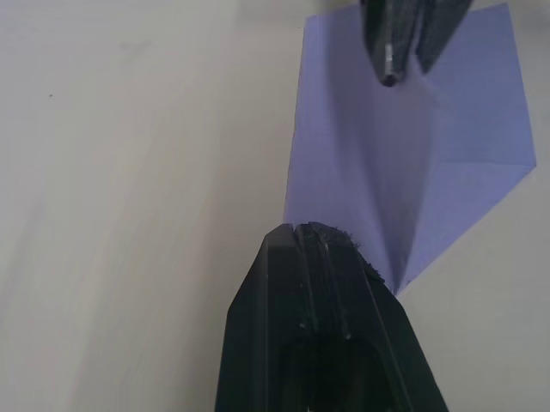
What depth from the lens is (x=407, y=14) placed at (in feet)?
0.251

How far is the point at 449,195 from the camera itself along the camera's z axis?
95 millimetres

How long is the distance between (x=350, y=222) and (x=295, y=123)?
4.4 centimetres

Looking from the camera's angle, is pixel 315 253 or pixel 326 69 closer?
pixel 315 253

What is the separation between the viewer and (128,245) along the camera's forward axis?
130mm

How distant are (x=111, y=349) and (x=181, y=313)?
0.028 m

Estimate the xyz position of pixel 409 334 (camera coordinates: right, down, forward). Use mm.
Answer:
(24, 23, 61)

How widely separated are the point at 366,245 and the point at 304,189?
0.027 m

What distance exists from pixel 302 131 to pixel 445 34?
51 mm

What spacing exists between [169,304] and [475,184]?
105 mm

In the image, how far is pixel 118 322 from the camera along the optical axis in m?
0.119

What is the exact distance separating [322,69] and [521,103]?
6.6 cm

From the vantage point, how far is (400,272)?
3.54 inches

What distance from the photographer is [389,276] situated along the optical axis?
90mm

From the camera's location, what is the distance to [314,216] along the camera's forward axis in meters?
0.102

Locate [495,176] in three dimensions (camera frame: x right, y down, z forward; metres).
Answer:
(0.064, -0.008, 0.097)

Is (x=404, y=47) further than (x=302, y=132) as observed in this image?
No

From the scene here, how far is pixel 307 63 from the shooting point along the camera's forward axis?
0.131 metres

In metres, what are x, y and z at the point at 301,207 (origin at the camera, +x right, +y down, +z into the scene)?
(0.008, 0.001, 0.107)

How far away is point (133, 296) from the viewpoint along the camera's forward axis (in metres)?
0.121
